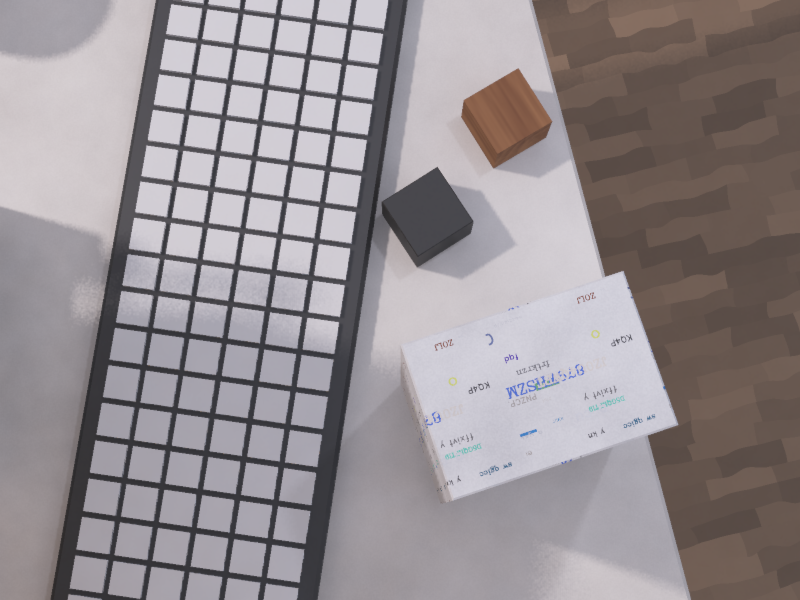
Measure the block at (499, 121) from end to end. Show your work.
Physical size ~ 3.9 cm
Edges: (474, 137), (537, 99)
Size in the image = sqrt((537 - 474)**2 + (137 - 99)**2) = 74 px
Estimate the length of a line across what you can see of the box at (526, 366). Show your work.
Physical size ~ 6.4 cm
Edges: (507, 309), (559, 464)
Size in the image = sqrt((559 - 507)**2 + (464 - 309)**2) = 163 px
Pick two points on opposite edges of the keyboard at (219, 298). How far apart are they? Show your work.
Physical size ~ 13.0 cm
Edges: (106, 281), (359, 319)
Size in the image = sqrt((359 - 106)**2 + (319 - 281)**2) = 256 px
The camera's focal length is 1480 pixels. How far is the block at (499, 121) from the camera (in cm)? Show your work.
Depth = focal length * physical size / size in the image = 1480 * 3.9 / 74 = 78.0 cm
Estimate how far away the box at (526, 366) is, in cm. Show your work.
Depth = focal length * physical size / size in the image = 1480 * 6.4 / 163 = 58.1 cm
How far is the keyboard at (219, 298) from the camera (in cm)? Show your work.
Depth = focal length * physical size / size in the image = 1480 * 13.0 / 256 = 75.2 cm
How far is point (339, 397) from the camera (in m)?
0.74
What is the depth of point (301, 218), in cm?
75.4
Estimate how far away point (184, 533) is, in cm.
73.2
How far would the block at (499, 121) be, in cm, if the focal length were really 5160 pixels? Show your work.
Depth = focal length * physical size / size in the image = 5160 * 3.9 / 74 = 271.9 cm
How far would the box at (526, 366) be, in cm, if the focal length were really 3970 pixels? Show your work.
Depth = focal length * physical size / size in the image = 3970 * 6.4 / 163 = 155.9 cm
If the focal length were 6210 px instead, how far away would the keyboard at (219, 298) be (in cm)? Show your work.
Depth = focal length * physical size / size in the image = 6210 * 13.0 / 256 = 315.4 cm
